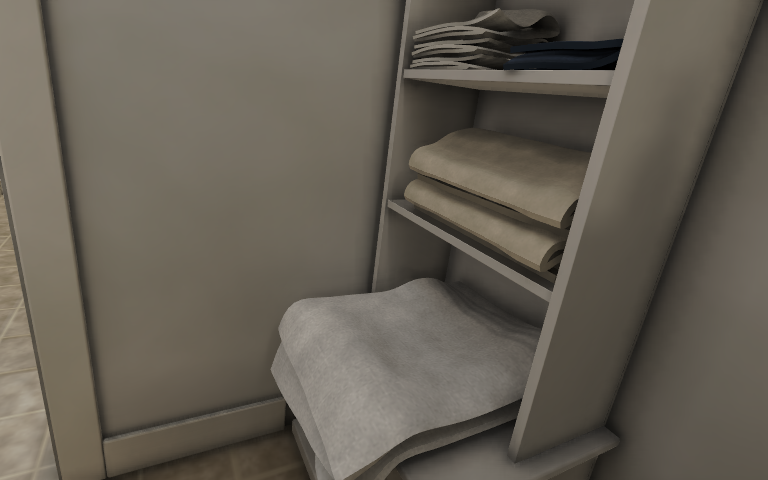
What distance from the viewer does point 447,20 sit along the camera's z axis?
66.6 centimetres

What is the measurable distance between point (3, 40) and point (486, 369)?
70.1 centimetres

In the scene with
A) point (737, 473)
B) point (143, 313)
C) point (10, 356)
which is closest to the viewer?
point (737, 473)

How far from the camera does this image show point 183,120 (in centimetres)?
57.9

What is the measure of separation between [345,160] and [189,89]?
259 mm

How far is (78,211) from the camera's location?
21.99 inches

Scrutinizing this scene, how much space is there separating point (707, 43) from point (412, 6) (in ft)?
1.317

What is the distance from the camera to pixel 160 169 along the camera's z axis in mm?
587

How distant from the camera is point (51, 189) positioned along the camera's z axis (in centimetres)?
52.8

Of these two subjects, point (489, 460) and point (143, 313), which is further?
point (143, 313)

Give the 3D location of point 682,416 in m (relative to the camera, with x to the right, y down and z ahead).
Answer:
(0.352, 0.208, 0.482)

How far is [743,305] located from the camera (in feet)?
1.394

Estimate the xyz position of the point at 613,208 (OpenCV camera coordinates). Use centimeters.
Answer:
(22.5, -3.1, 40.0)

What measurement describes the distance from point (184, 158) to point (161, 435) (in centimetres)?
49.0

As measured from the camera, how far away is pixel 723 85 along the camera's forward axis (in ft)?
1.357

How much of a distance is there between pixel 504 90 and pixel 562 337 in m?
0.411

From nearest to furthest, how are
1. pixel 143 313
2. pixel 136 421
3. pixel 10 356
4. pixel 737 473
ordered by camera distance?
pixel 737 473, pixel 143 313, pixel 136 421, pixel 10 356

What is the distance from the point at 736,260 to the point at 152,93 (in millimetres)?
727

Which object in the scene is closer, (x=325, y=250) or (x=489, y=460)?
(x=489, y=460)

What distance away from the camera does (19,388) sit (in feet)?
2.849

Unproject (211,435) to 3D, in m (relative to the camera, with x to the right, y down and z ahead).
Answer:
(-0.324, 0.367, 0.767)

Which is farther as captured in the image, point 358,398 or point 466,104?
point 466,104

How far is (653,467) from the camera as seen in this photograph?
515mm
